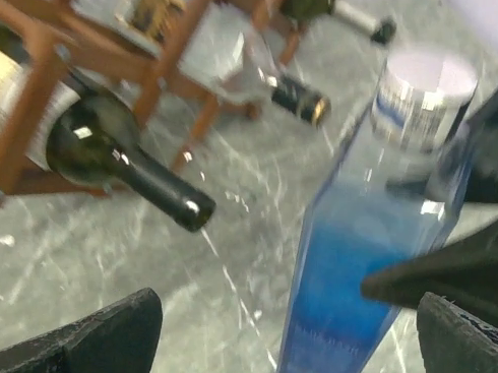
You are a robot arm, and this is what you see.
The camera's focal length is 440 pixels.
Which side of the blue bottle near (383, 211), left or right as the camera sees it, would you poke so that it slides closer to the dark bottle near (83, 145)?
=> right
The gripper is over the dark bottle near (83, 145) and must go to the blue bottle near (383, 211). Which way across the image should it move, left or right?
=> right
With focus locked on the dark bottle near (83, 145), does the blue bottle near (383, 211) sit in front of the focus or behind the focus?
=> in front of the focus
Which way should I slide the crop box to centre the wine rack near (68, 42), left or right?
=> left
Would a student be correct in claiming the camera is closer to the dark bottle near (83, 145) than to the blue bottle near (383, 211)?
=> no
